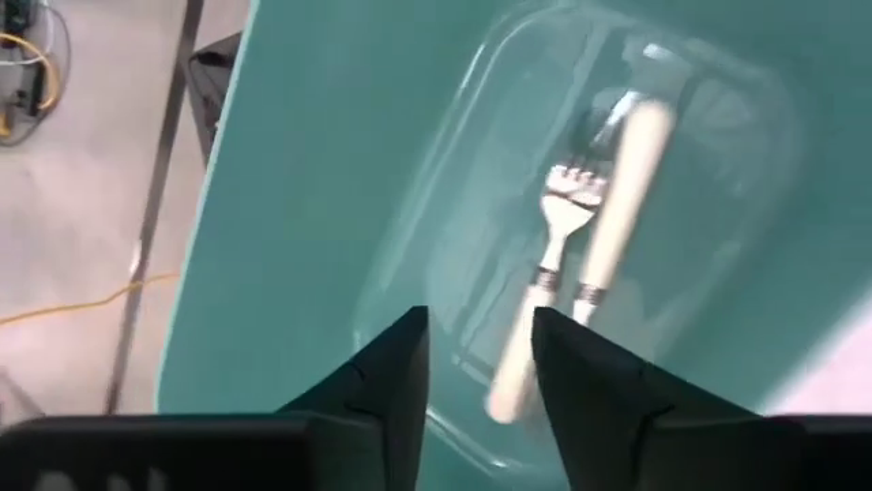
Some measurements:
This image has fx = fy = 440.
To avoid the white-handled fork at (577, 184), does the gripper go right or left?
Left.
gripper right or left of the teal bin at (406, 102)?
Right.
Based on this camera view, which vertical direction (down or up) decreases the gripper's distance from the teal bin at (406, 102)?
Up.
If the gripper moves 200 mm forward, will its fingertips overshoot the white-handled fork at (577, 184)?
Yes.
